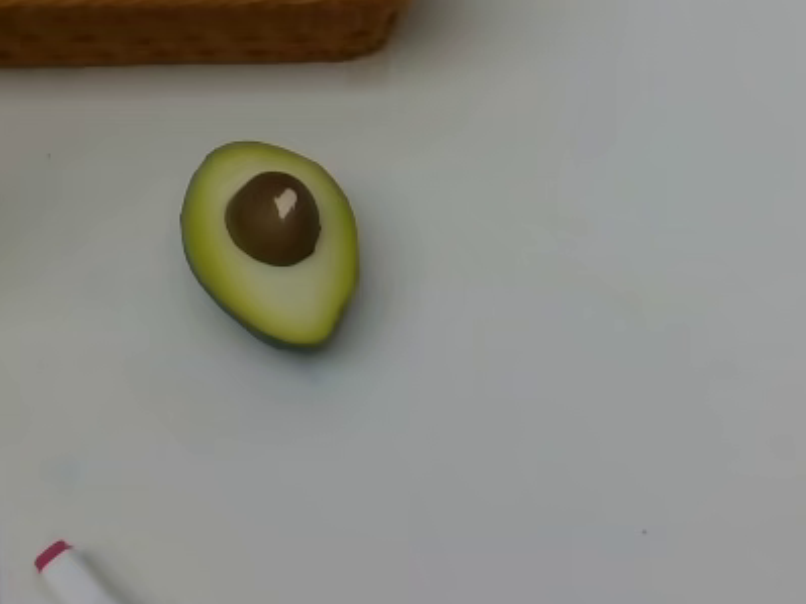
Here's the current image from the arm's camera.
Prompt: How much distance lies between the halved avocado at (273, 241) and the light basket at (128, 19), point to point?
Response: 14.8 cm.

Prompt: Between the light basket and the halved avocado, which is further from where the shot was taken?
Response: The light basket.

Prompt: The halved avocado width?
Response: 7.3 cm.

